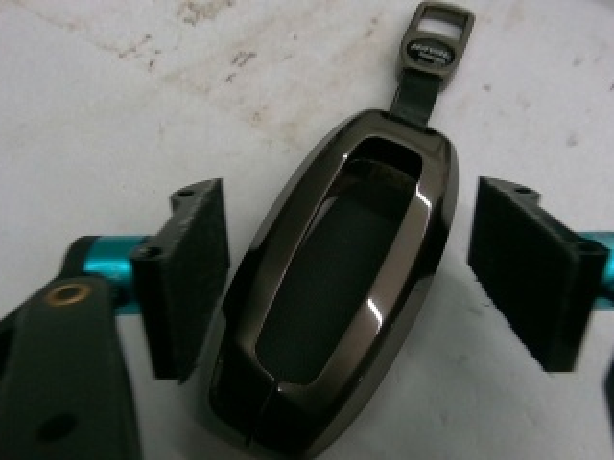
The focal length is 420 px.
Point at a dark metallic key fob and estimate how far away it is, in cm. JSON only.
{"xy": [329, 288], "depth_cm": 9.4}
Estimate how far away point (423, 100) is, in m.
0.126
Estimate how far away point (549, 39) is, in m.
0.151
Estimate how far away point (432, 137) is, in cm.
11.0
